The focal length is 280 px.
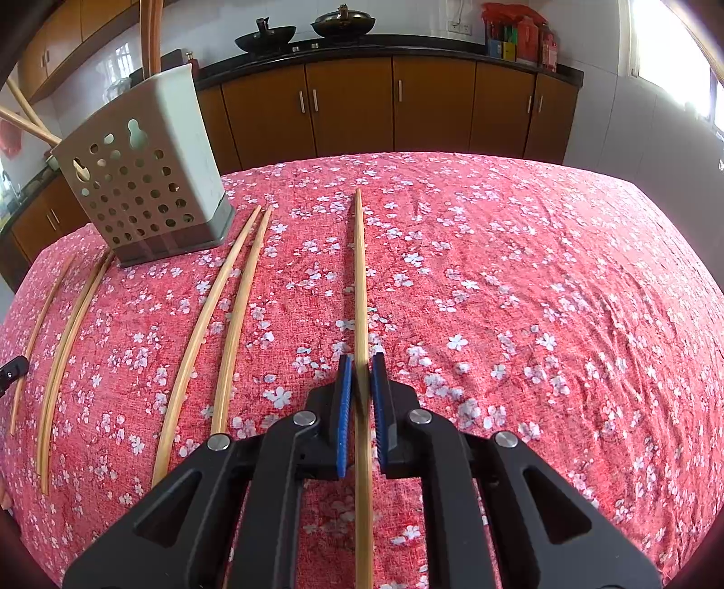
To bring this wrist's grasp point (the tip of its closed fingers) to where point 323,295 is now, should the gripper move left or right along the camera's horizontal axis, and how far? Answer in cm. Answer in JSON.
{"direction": "left", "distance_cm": 2.3}

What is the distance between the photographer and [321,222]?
0.208 m

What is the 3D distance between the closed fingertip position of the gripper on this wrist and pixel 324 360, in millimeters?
20

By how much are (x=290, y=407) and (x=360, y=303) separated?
6.6 centimetres

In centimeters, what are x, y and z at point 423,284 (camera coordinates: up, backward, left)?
(0.6, -16.3, -3.7)

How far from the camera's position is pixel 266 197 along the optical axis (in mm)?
240

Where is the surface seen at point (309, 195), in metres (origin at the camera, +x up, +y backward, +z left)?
(0.088, -0.236, 0.046)

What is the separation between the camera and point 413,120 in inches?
44.16

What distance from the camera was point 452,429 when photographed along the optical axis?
6.8 cm

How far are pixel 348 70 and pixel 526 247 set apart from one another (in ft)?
3.858

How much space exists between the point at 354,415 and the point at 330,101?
1.274 meters

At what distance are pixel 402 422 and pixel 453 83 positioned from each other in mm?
1418

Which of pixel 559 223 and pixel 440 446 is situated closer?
pixel 440 446

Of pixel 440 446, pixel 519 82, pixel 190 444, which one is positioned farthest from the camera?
pixel 519 82

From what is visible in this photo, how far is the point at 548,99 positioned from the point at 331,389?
1758 mm

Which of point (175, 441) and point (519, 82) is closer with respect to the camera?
point (175, 441)

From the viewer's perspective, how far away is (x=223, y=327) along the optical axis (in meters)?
0.149

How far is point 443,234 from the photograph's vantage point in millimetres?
193

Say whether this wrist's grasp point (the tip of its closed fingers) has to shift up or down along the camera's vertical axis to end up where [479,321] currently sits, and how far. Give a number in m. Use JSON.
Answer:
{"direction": "up", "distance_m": 0.022}

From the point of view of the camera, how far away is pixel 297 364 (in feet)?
0.436

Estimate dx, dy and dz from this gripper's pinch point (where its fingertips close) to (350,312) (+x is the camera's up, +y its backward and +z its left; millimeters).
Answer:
(27, -23, 7)

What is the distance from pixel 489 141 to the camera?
1220mm

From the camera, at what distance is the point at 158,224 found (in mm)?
174

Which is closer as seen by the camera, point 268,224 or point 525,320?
point 525,320

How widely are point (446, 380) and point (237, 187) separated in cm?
27.0

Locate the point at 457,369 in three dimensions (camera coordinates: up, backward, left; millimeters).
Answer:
(-36, -126, -46)

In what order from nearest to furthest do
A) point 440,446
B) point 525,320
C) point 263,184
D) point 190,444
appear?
point 440,446, point 190,444, point 525,320, point 263,184
